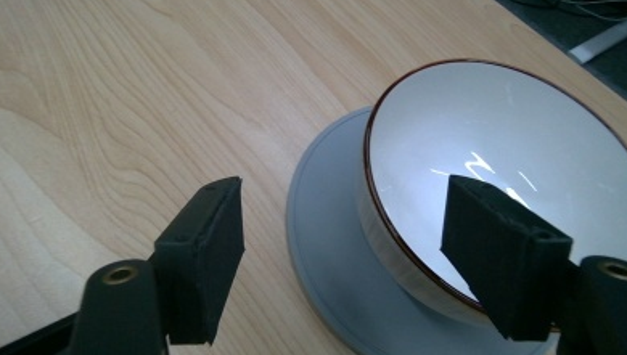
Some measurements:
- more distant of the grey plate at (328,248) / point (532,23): point (532,23)
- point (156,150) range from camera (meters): 0.195
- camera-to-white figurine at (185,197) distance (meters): can't see any white figurine
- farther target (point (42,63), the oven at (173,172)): no oven in this image
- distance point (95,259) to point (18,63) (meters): 0.139
